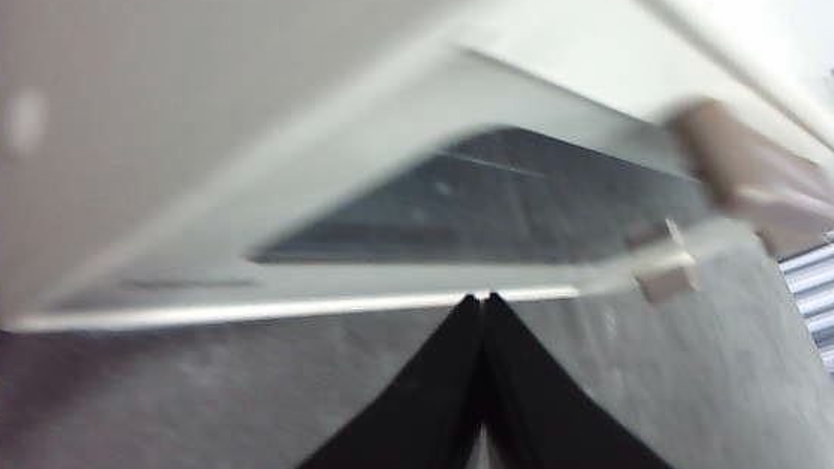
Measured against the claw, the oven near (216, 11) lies left.
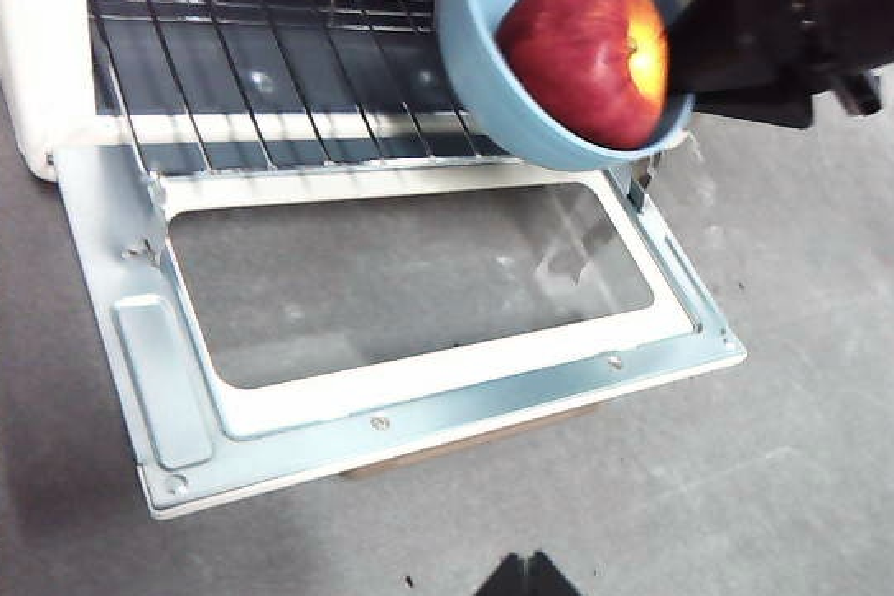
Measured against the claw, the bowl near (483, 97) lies left.
